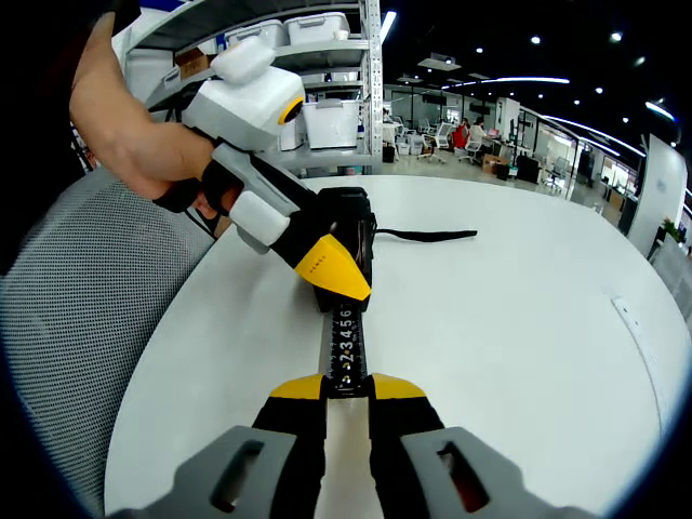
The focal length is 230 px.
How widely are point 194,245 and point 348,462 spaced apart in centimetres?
31.1

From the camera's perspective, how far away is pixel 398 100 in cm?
449.6

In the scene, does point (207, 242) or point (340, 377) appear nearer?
point (340, 377)

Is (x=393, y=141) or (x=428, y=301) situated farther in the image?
(x=393, y=141)

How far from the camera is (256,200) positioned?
0.117m

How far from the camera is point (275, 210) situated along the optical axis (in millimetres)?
122

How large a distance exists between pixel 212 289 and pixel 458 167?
4424 mm

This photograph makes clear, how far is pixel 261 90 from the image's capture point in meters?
0.101

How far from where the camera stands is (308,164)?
92.8 cm

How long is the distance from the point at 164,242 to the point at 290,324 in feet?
0.683

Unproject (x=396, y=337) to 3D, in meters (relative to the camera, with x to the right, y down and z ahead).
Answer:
(0.035, 0.053, 0.163)

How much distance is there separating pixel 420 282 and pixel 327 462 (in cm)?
17.1

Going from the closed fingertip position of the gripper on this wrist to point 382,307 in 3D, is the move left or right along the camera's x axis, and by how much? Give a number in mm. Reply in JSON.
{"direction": "right", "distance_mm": 23}

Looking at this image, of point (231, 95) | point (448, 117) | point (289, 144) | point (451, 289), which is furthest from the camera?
point (448, 117)

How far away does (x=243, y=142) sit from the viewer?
0.118 metres

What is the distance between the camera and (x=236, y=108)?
0.098 m

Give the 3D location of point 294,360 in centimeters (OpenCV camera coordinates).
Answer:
(-3.9, 6.6, 15.0)

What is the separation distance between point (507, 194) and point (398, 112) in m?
5.573

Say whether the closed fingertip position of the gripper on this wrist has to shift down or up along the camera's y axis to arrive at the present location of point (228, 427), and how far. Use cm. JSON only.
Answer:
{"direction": "down", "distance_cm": 4.1}

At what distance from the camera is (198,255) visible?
272 mm

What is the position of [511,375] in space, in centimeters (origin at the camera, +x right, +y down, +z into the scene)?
(12.1, 8.1, 12.4)

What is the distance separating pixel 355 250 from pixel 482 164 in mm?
4570

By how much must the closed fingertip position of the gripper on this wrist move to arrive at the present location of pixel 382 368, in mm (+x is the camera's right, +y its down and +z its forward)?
(18, 7, 18)

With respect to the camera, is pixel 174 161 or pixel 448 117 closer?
pixel 174 161

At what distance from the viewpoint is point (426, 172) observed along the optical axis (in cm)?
317.0

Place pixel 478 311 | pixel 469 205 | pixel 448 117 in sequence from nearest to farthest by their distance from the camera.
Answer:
1. pixel 478 311
2. pixel 469 205
3. pixel 448 117

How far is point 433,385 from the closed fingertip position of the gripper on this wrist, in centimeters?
5.4
